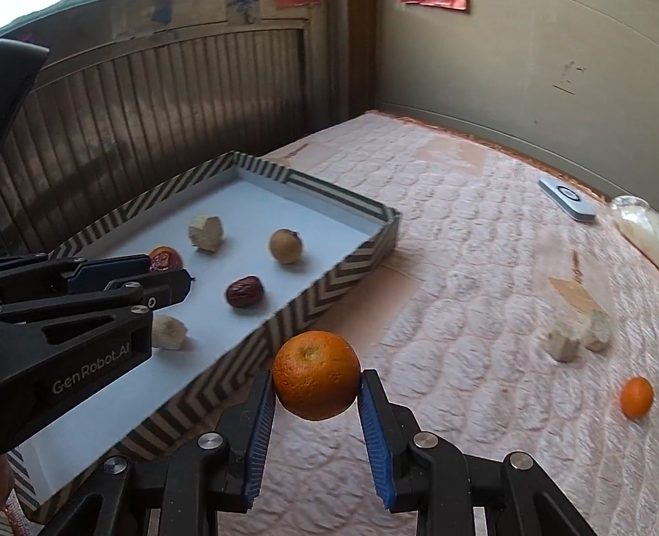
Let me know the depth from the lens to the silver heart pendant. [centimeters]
Can't see any silver heart pendant.
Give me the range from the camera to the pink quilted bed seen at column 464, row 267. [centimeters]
26
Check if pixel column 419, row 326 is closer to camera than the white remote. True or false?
True.
